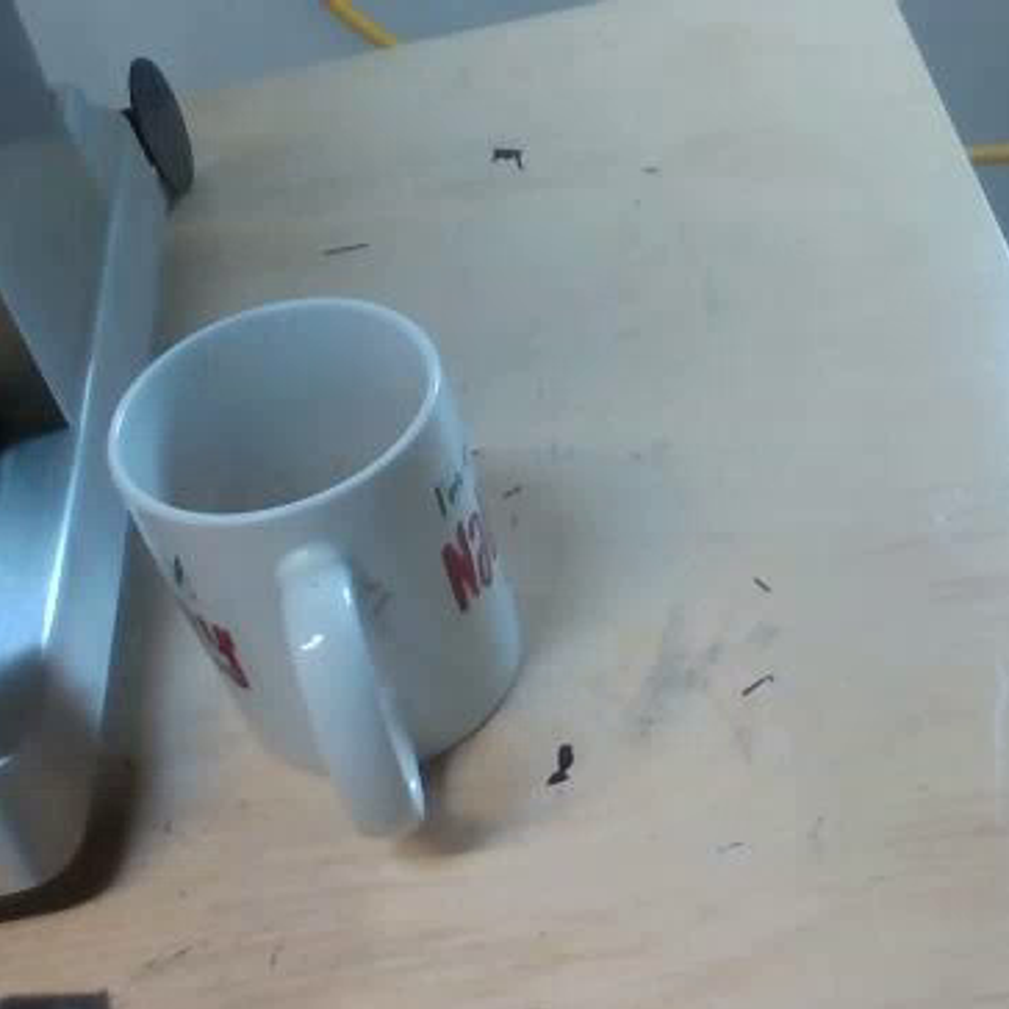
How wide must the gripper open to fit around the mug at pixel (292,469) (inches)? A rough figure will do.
approximately 3 in
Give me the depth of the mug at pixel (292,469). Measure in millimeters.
approximately 453 mm
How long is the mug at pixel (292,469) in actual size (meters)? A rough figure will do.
approximately 0.12 m
